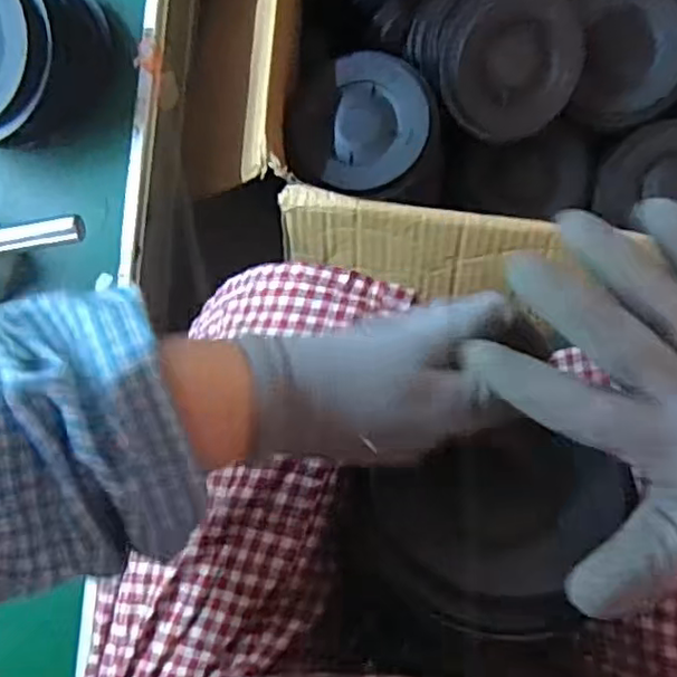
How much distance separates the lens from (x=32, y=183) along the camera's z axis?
1.681ft

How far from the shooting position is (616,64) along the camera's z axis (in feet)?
1.936

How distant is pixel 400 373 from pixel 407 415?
16mm

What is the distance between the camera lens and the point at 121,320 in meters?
0.237

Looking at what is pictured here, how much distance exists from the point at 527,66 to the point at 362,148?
14.4cm

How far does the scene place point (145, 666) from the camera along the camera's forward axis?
1.250 feet

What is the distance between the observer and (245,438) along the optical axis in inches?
10.40

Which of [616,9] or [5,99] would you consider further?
[616,9]

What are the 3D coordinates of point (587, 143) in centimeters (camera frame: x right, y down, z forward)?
(22.0, -17.5, 62.7)

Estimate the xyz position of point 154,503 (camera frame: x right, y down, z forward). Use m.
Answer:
(-0.064, 0.056, 0.245)

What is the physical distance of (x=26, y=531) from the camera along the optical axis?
0.226 m

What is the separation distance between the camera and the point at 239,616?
366 millimetres

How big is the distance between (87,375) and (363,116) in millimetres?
389

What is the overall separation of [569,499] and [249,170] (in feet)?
1.129

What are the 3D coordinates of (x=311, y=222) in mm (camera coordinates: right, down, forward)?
(-21, -89, 532)

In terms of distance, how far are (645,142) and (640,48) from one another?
0.078m

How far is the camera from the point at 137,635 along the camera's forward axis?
15.19 inches

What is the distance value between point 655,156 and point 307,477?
1.437 feet

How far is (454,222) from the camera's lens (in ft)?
1.652
